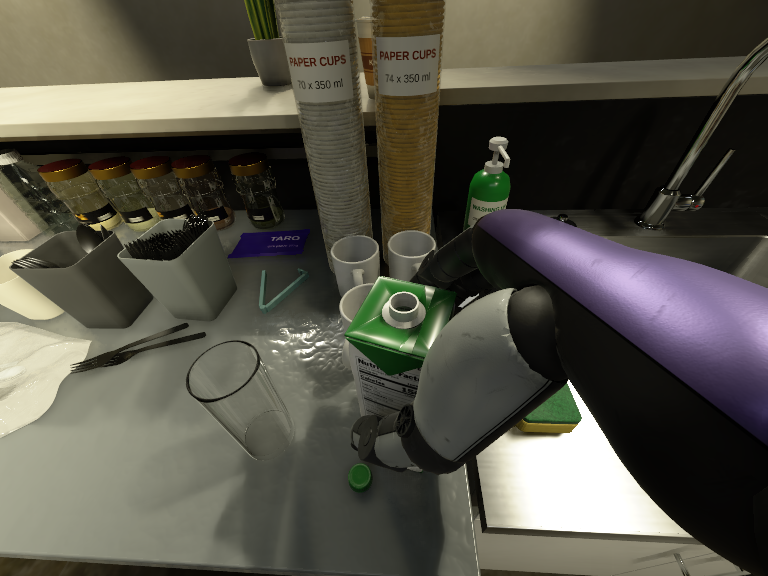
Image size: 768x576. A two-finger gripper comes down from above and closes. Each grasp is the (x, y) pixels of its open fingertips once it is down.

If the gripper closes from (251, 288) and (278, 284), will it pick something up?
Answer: No

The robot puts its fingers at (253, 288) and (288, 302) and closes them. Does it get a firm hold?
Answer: No

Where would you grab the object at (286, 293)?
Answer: [[257, 291], [304, 287]]

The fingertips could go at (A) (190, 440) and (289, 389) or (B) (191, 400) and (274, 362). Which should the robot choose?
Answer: B

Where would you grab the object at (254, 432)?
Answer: [[190, 416], [273, 358]]

